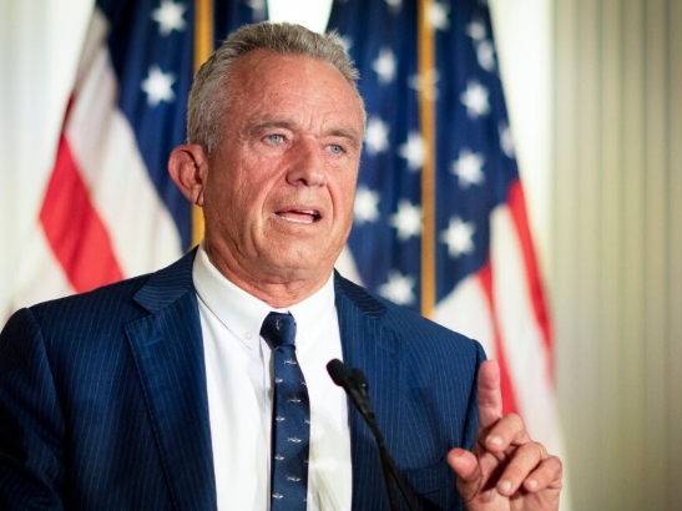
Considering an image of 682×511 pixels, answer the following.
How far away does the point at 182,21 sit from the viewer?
10.7 feet

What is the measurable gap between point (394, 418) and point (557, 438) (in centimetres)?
197

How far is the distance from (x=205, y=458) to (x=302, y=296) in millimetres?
429

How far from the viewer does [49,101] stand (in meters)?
3.12

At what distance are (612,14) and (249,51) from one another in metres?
2.40

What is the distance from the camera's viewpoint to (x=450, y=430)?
178 centimetres

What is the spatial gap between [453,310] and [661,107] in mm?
1305

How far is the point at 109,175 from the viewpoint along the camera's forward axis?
3.11 metres

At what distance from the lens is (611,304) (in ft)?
11.8

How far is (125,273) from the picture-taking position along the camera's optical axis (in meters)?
3.11

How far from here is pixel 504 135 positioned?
11.4 ft

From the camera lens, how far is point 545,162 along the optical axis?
11.7ft

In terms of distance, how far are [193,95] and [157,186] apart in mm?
1282

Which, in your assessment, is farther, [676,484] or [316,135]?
[676,484]

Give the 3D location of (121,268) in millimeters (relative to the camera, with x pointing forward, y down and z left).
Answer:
(3103, 48, 799)

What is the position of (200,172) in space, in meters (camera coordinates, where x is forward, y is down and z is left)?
(1.88, -0.18, 0.31)

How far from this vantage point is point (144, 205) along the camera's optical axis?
3.13 meters

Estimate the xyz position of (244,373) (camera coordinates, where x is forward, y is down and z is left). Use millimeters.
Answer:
(1675, 231, 188)

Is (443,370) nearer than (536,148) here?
Yes

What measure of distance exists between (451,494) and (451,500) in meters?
0.01

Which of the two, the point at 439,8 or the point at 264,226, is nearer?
the point at 264,226
